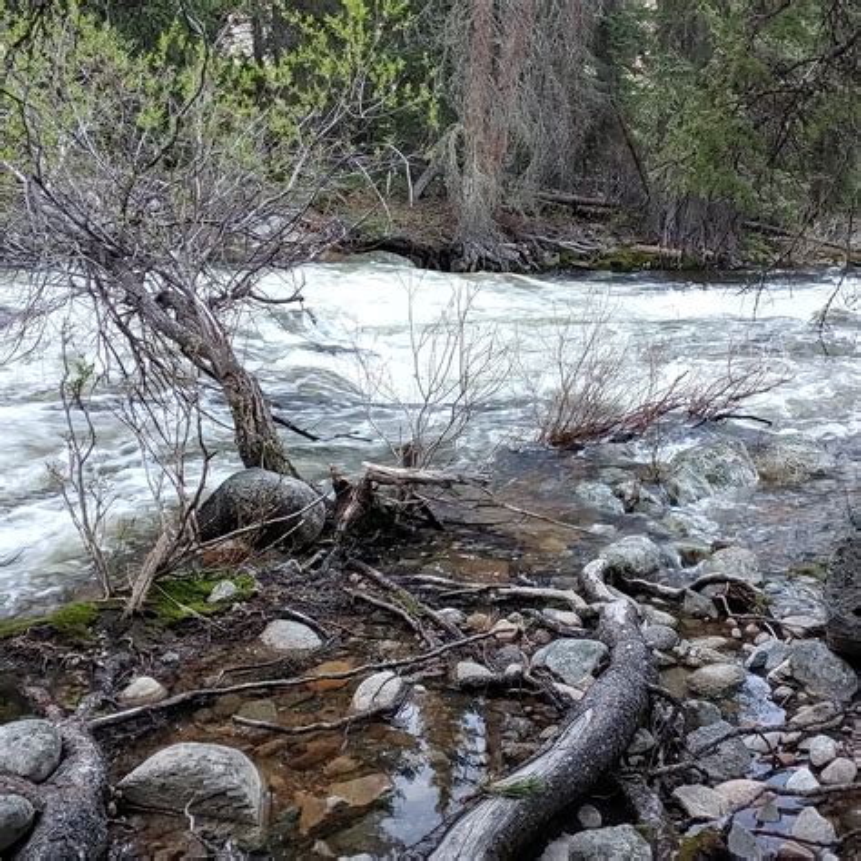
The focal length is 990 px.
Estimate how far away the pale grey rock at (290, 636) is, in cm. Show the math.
Endpoints: (258, 637), (322, 643)
Real span: about 29.2 cm
Apparent span = sqrt((322 - 258)^2 + (643 - 637)^2) = 64 px
Distance = focal length * real span / apparent span = 990 * 29.2 / 64 = 451.7 cm
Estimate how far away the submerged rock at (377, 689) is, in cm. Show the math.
Endpoints: (352, 696), (405, 685)
Real span: about 21.6 cm
Apparent span = sqrt((405 - 352)^2 + (696 - 685)^2) = 54 px
Distance = focal length * real span / apparent span = 990 * 21.6 / 54 = 396.0 cm
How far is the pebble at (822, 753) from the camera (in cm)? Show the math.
Endpoints: (822, 734), (822, 767)
Real span: about 12.0 cm
Apparent span = 767 - 734 = 33 px
Distance = focal length * real span / apparent span = 990 * 12.0 / 33 = 360.0 cm
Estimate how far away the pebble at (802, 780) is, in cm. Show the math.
Endpoints: (785, 785), (819, 785)
Real span: about 12.0 cm
Apparent span = 819 - 785 = 34 px
Distance = focal length * real span / apparent span = 990 * 12.0 / 34 = 349.4 cm
